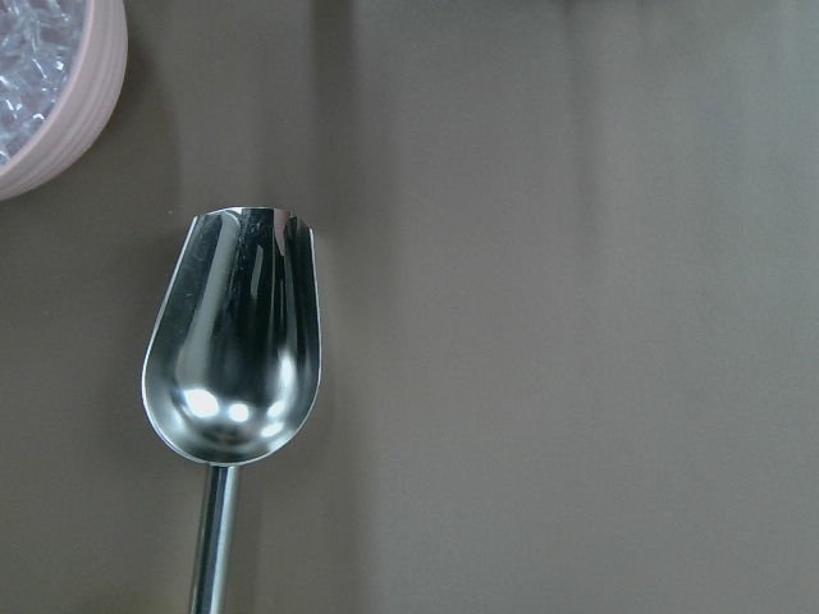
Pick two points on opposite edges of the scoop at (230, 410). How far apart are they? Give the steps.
Actual size ≈ 9.0 cm
Endpoints: (142, 381), (295, 432)
Size in the image = √((295 - 142)² + (432 - 381)²) = 161 px
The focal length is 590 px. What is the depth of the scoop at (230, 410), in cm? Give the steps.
Distance from the camera = focal length · actual size / size in the image = 590 · 9.0 / 161 = 33.0 cm
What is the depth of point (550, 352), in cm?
35.8
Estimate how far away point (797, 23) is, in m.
0.347
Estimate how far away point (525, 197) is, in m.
0.356
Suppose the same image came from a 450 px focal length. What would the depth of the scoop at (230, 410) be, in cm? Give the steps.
Distance from the camera = focal length · actual size / size in the image = 450 · 9.0 / 161 = 25.2 cm
